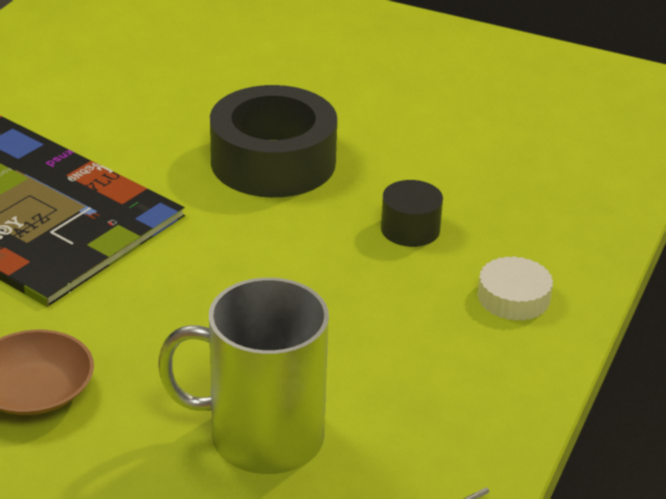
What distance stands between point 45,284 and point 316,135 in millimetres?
279

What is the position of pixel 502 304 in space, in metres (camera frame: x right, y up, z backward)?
(0.135, -0.044, -1.180)

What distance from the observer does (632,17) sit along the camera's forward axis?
347.4 cm

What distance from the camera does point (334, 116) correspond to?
1.336 metres

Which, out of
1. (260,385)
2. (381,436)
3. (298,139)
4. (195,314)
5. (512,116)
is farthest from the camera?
(512,116)

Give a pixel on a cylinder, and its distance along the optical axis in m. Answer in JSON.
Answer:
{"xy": [411, 213], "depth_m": 1.241}

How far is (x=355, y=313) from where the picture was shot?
46.72 inches

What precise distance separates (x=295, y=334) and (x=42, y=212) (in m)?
0.319

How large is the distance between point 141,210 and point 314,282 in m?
0.171

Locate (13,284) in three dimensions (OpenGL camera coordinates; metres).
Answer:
(-0.258, -0.029, -1.198)

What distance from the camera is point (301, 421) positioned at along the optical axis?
1021 mm

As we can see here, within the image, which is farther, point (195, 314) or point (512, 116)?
point (512, 116)

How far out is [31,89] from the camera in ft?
4.758

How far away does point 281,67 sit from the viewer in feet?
4.916

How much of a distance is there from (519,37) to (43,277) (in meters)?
0.618

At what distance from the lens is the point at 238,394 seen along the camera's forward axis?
1.002 m

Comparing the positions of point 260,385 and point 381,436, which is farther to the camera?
point 381,436

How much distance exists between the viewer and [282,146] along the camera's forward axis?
1292mm
